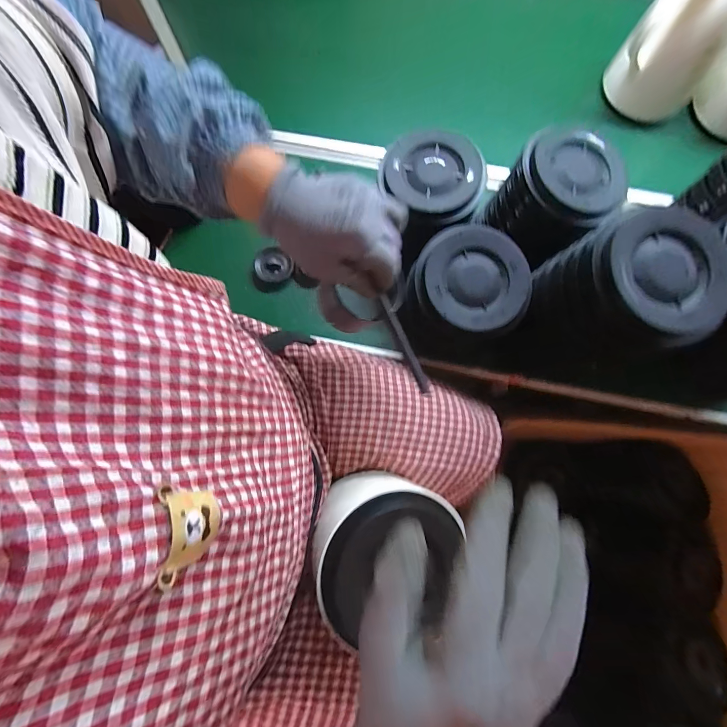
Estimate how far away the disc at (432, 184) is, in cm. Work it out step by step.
Edges: (378, 178), (486, 178)
Actual size: about 13.2 cm
Size in pixels = 486 - 378 = 108 px
Focal length: about 340 px
Depth = focal length * actual size / size in pixels = 340 * 13.2 / 108 = 41.6 cm
